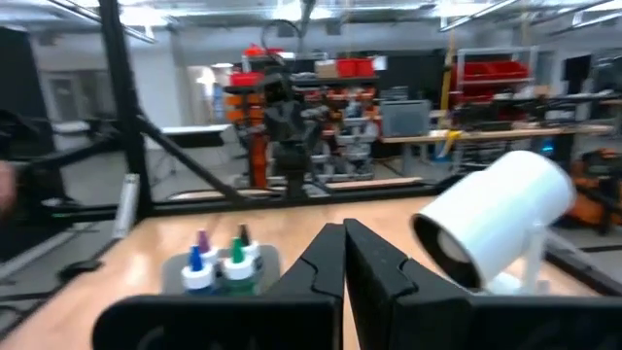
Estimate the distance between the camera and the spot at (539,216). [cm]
Depth: 32.6 centimeters.
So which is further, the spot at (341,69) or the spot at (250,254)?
The spot at (341,69) is the farther one.
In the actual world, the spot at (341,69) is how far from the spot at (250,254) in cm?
Best guess: 208.6 centimeters.
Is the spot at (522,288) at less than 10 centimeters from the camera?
No.
